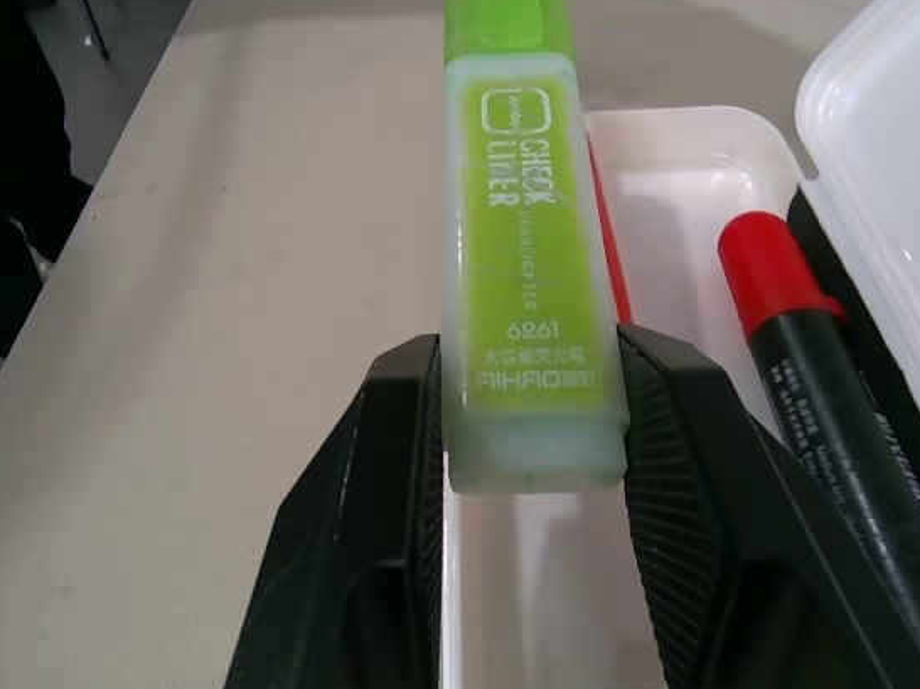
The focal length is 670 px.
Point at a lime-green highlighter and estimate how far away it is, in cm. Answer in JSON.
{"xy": [533, 396], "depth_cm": 8.7}
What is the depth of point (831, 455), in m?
0.126
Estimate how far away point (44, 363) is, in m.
0.172
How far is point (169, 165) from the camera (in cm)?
21.7
